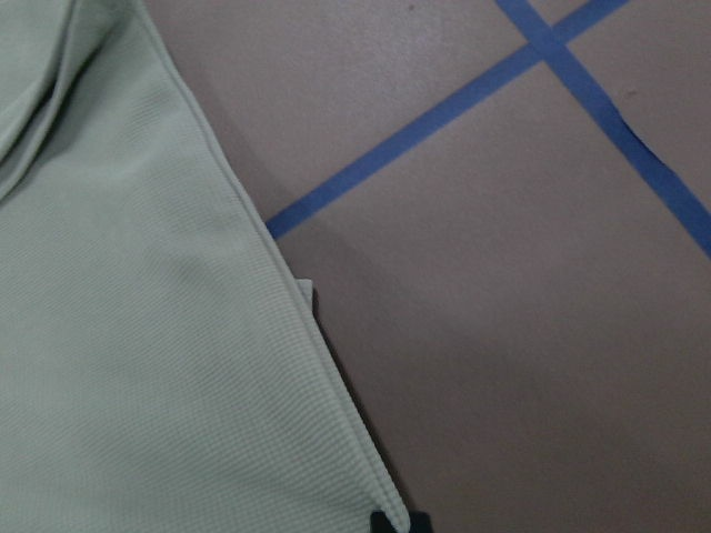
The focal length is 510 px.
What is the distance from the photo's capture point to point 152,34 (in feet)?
0.874

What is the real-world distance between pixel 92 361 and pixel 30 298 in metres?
0.052

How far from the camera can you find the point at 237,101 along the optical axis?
0.807ft

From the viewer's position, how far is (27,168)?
0.886 feet

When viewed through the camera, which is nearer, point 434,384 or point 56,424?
point 434,384

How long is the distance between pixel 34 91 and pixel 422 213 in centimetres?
22.0

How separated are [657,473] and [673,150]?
11.6 centimetres

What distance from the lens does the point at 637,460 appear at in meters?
0.177

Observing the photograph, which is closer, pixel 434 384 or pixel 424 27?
pixel 434 384

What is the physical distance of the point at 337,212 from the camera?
0.222 meters

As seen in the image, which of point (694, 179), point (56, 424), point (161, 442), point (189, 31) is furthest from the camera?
point (189, 31)

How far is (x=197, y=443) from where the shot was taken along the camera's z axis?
20.4 cm

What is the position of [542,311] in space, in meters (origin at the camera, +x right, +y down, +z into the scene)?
(0.070, 0.018, 0.193)

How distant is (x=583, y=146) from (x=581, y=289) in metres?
0.056

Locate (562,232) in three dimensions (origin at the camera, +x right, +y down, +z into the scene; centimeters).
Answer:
(7.9, -1.2, 19.6)

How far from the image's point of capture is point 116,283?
0.235 metres

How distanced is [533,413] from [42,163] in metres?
0.265

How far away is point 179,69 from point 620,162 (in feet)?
0.685

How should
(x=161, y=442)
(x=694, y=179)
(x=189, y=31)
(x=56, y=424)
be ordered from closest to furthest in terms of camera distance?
(x=694, y=179) → (x=161, y=442) → (x=56, y=424) → (x=189, y=31)

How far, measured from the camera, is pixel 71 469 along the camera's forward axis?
22.4cm

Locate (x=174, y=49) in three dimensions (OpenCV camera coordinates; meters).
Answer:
(-0.093, -0.110, 0.262)

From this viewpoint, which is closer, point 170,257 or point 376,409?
point 376,409

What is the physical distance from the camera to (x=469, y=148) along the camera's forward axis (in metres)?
0.212
